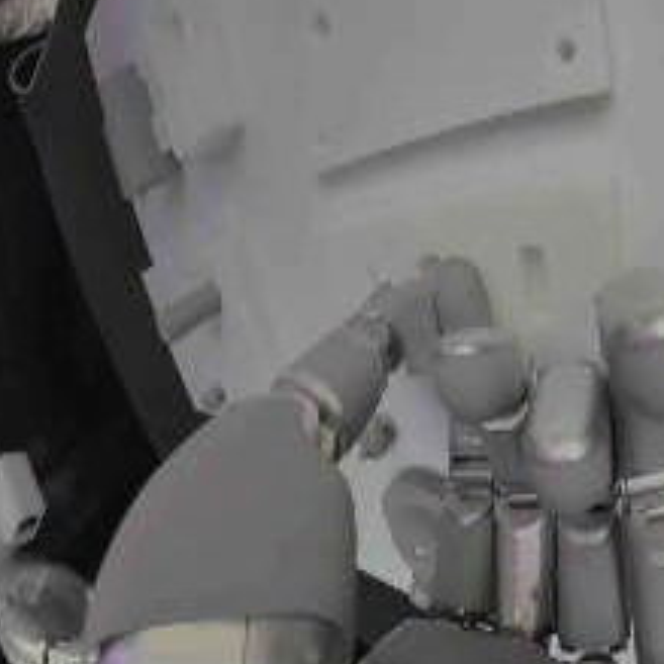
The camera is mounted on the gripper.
- far object pixel [262, 59] vs pixel [432, 25]: Pixel [262, 59].
- pixel [519, 110] z-depth: 9.9cm.
- pixel [410, 447] depth (from camera): 19.8cm.
- nearer item, pixel [159, 74] vs pixel [98, 529]: Pixel [159, 74].
- pixel [444, 1] depth from viewpoint: 10.1cm.
- spatial distance pixel [519, 110] to pixel [444, 1]: 3.3cm.
- true distance pixel [98, 529] to pixel [262, 59]: 136.0cm.
